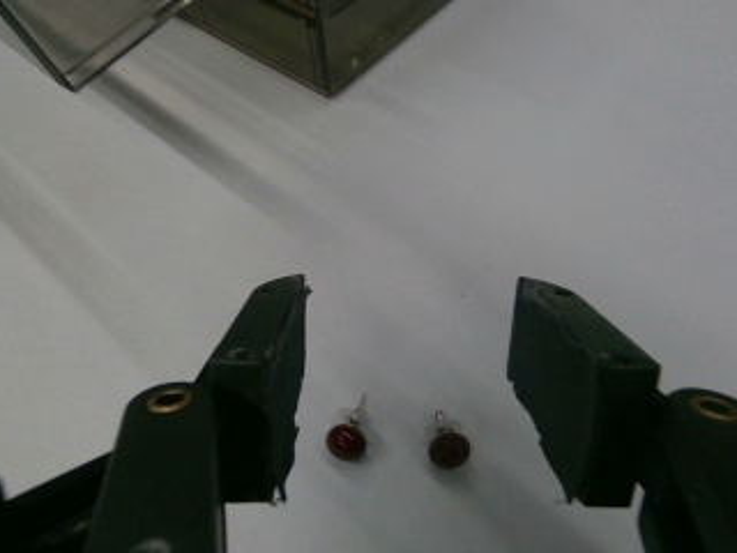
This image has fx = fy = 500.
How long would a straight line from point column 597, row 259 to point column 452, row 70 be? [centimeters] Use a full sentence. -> Going straight from point column 597, row 259 to point column 452, row 70 covers 10.5 centimeters.
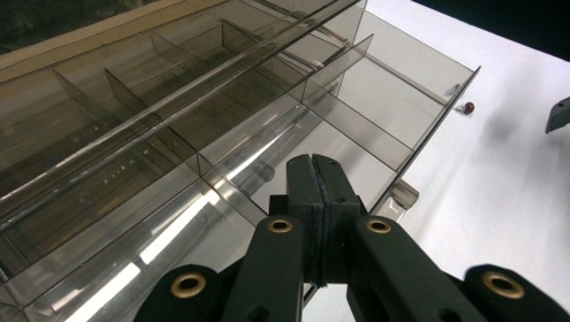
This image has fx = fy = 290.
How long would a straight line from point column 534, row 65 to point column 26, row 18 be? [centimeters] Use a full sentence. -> Going straight from point column 534, row 65 to point column 26, row 18 covers 50.4 centimeters.
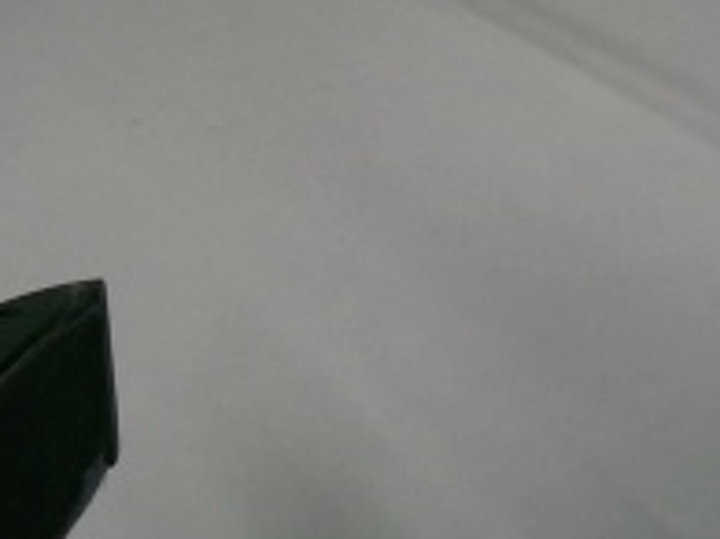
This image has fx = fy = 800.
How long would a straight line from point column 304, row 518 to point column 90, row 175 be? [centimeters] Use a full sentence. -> Going straight from point column 304, row 518 to point column 90, row 175 covers 11.1 centimeters.
